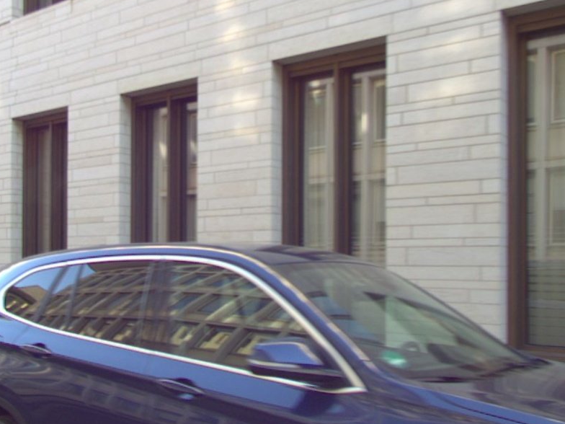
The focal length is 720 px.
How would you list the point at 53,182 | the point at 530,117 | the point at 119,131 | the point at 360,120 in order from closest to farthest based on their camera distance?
the point at 530,117 → the point at 360,120 → the point at 119,131 → the point at 53,182

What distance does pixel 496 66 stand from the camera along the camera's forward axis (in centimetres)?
669

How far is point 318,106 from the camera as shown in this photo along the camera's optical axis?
8.30 metres

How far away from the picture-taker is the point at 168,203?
953 centimetres

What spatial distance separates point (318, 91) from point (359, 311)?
19.0 feet

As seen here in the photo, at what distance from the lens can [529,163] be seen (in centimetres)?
684

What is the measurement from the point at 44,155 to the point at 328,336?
800 centimetres

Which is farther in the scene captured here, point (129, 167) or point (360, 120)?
point (129, 167)

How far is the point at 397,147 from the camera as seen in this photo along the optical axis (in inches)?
308

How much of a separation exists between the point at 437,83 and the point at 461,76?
0.23m

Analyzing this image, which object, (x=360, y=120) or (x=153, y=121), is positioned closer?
(x=360, y=120)

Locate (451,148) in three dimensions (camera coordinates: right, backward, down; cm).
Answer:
(150, -685, -55)

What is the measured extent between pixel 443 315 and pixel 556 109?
4250mm

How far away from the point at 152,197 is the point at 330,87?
9.49 feet

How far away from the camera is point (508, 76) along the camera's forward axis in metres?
6.69

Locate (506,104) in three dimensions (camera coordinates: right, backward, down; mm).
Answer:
(1897, -6609, -894)

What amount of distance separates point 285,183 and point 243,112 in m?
0.94

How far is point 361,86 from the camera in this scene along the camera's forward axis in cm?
805

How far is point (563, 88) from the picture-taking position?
7.00 m

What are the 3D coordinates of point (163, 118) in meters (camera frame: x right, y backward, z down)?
(-1.59, -9.57, -1.21)

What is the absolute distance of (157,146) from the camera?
9700 millimetres

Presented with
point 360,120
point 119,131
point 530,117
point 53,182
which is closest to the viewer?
point 530,117

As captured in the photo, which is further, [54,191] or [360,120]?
[54,191]
